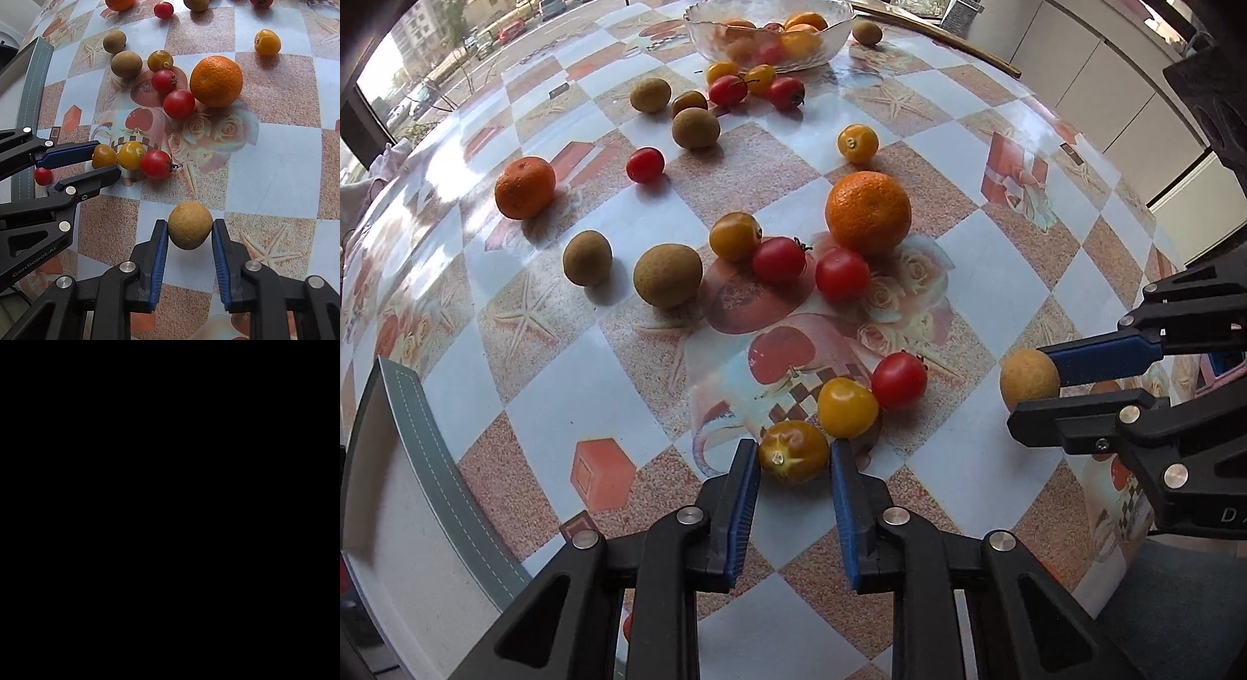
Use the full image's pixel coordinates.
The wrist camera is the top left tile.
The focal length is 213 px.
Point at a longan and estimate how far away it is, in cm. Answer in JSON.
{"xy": [189, 226], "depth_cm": 10.5}
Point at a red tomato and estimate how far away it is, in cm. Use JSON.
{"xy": [43, 176], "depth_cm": 18.3}
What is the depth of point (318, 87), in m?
0.13
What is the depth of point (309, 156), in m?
0.13
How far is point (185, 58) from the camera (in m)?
0.16
